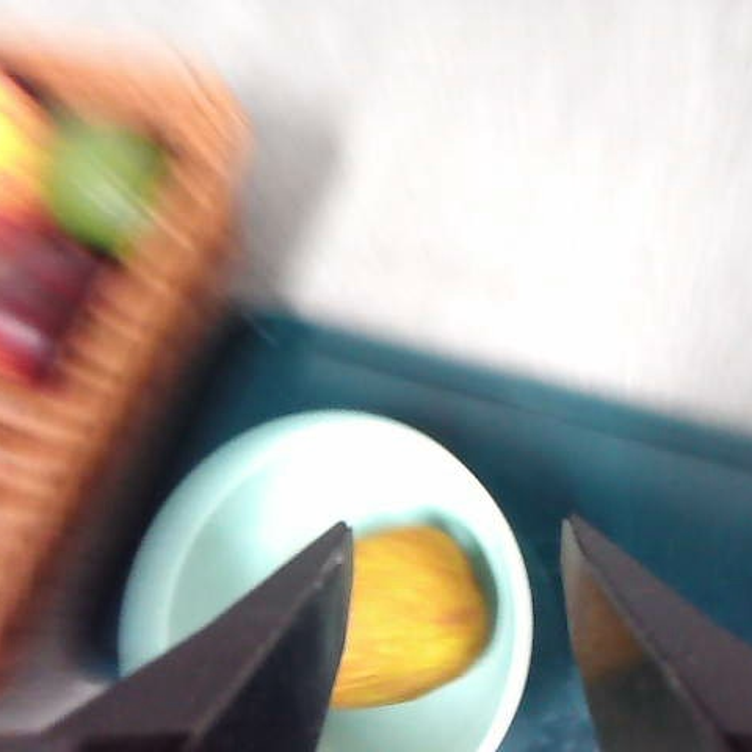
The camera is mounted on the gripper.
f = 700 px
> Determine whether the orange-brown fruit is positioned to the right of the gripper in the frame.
Nope.
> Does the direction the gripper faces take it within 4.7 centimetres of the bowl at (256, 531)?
Nope.
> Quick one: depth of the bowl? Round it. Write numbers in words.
Twenty-five centimetres.
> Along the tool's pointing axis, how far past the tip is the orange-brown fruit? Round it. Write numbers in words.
Seven centimetres.
